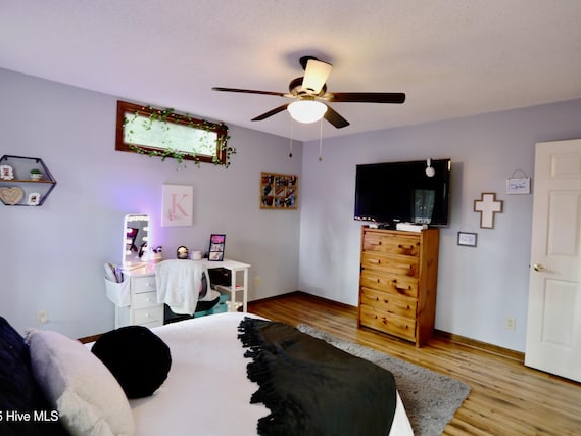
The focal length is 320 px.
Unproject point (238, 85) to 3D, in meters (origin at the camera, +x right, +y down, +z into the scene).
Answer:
(-0.45, -1.15, 2.80)

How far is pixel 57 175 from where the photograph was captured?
2.97 m

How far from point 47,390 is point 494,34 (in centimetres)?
269

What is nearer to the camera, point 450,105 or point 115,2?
point 115,2

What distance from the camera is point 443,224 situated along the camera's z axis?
346cm

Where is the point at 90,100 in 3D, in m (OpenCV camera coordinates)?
(-1.94, -1.14, 3.13)

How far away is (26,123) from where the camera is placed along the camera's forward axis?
2811 mm

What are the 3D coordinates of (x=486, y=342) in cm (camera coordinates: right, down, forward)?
(207, 131, 339)

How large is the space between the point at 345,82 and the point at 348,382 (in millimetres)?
2240

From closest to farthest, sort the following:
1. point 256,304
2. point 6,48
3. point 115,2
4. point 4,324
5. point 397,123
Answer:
point 4,324 → point 115,2 → point 6,48 → point 397,123 → point 256,304

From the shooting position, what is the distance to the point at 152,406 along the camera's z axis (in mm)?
1319

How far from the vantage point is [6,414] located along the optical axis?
769mm

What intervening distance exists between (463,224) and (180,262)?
2.99 meters

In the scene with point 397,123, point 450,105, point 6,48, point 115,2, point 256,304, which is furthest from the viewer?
point 256,304

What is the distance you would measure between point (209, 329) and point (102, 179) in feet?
6.81

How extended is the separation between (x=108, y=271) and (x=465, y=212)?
3743 mm

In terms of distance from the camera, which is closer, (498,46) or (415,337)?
(498,46)

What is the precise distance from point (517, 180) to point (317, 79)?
2.44 metres

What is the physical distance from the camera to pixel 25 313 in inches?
113

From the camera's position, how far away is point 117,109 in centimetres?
330

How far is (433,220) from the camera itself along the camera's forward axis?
353 cm

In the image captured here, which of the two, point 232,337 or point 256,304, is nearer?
point 232,337

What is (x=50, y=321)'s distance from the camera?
2.99m
